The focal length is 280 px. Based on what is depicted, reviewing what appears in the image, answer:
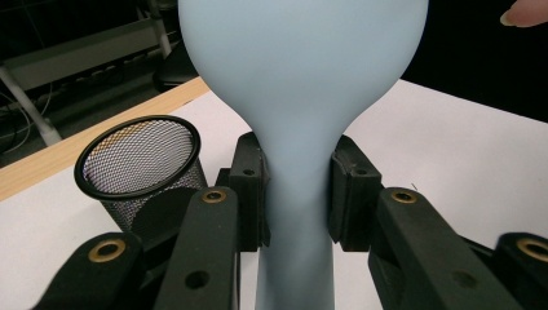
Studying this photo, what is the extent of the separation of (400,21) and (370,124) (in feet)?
1.035

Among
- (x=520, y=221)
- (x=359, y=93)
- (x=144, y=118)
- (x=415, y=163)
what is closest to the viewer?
(x=359, y=93)

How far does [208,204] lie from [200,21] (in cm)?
5.1

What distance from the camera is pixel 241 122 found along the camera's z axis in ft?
1.288

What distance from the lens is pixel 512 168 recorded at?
1.019 ft

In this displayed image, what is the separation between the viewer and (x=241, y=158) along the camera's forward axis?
0.301ft

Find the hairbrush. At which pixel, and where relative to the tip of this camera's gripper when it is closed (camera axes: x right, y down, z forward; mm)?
[300, 84], offset (-2, -23, -29)

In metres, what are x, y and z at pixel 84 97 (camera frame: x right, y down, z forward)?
(-1.163, -0.356, 1.710)

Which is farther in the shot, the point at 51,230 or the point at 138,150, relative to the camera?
the point at 51,230

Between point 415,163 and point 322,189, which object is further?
point 415,163

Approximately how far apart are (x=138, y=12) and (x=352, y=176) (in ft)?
7.144

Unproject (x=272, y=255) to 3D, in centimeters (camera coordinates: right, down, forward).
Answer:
(-0.1, 3.7, 10.4)

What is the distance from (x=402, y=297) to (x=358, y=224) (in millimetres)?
26

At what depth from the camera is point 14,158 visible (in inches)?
52.35

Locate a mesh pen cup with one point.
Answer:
[138, 162]

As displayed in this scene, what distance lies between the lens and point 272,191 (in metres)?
0.099

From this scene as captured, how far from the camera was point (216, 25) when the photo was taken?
0.077m

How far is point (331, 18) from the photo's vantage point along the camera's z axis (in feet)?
0.241

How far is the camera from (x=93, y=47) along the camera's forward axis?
1.418 meters
